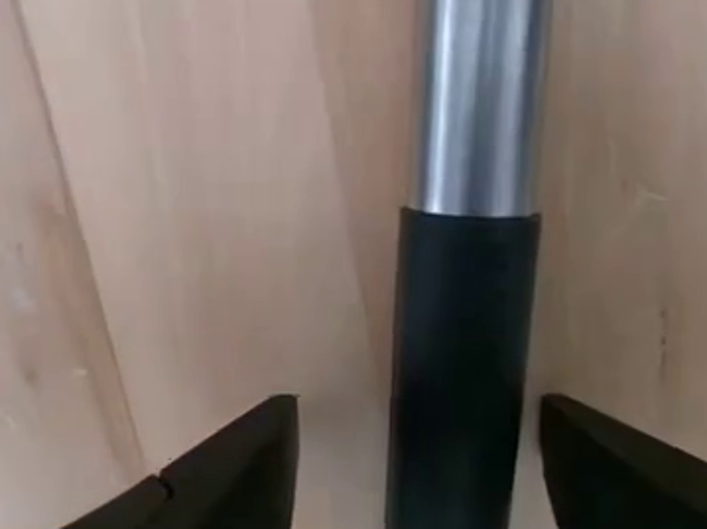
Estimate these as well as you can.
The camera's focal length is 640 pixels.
gripper-frame in-plane fingertip move to the steel-and-black handle at column 471, row 223: Right by 0 cm / up by 4 cm.
